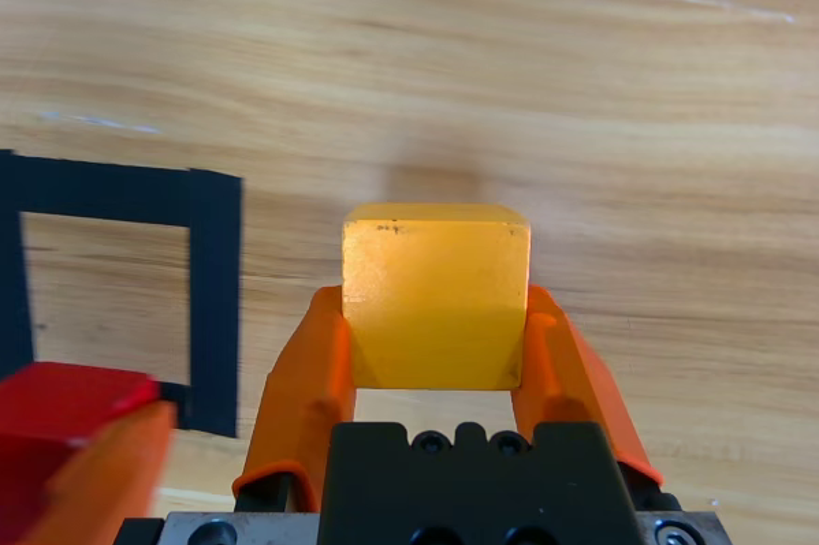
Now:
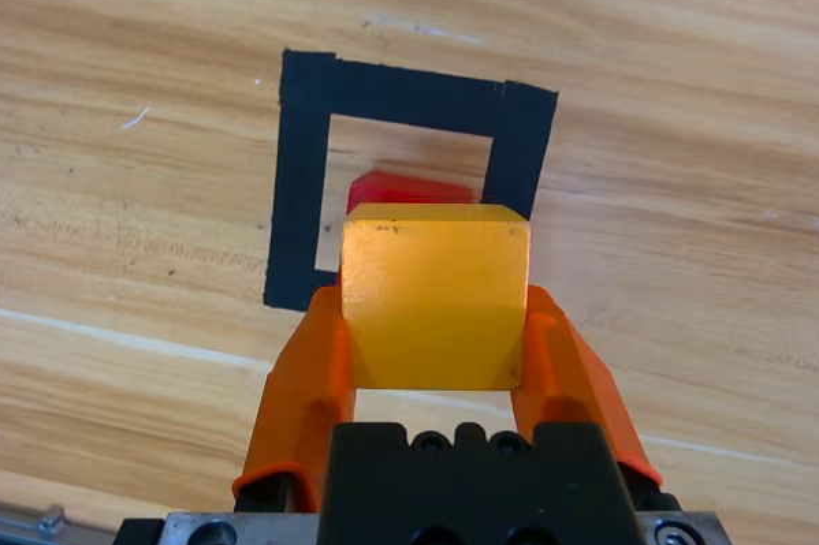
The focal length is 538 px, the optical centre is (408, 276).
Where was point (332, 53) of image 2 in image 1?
[11, 151]
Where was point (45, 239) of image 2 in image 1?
out of view
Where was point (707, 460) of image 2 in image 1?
hidden
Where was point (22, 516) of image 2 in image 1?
out of view
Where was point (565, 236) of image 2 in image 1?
[279, 323]
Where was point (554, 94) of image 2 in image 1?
[239, 180]
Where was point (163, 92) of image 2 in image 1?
out of view
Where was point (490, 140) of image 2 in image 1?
[184, 229]
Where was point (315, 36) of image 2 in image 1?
out of view
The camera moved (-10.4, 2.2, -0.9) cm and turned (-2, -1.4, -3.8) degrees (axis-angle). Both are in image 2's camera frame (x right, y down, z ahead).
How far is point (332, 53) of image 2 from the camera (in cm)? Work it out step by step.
Match in image 1: (11, 151)
Lens distortion: small
With the camera's turn undone = (11, 151) rotated by (2, 1.4, 3.8) degrees = (37, 108)
Disparity in x = 37 - 332 = -295 px
Pixels from centre = 37 - 408 = -371 px
Depth = (focal length * move right - pixels from centre * move ahead) / disparity = (538 * (-10.4) - (-371) * (-0.9)) / (-295) = (-5595.2 - 333.9) / (-295) = -5929.1 / (-295) = 20.1 cm
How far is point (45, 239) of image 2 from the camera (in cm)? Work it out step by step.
Match in image 1: out of view, so can't triangulate
Estimated depth ≈ 23.3 cm
